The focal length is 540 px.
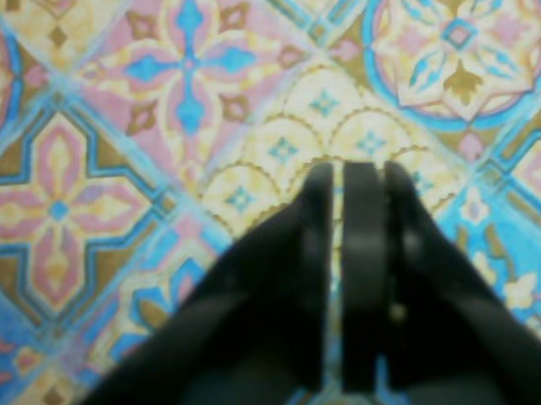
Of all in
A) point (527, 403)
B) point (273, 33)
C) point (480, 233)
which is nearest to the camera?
point (527, 403)

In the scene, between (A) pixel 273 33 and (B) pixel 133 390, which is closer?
(B) pixel 133 390

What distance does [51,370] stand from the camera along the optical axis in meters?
0.250

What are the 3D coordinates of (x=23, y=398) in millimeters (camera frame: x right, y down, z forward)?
(-106, 87, 250)

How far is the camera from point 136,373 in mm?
69

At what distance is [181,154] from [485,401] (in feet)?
0.682

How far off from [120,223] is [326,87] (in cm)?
11.2

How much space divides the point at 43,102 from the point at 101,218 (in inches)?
2.56

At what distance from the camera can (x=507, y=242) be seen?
21.4 centimetres

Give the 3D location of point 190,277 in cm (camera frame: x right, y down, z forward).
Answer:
(-3.4, 3.3, 24.3)

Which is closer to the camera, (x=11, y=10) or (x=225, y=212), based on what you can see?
(x=225, y=212)

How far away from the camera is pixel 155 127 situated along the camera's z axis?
0.261m

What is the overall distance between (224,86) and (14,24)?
4.39 inches

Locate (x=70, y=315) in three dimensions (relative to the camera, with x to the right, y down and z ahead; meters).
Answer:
(-0.087, 0.051, 0.253)

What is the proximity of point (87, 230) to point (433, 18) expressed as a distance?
18.5 centimetres

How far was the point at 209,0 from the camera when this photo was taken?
0.877 ft

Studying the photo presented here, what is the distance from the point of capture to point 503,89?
226mm

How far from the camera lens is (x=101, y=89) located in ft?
0.889

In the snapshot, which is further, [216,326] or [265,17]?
[265,17]

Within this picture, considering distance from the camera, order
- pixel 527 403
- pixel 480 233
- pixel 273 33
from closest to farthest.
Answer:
pixel 527 403 < pixel 480 233 < pixel 273 33

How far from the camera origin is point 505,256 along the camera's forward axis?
0.213m

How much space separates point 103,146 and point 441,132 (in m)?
0.155

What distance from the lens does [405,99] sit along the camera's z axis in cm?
23.6
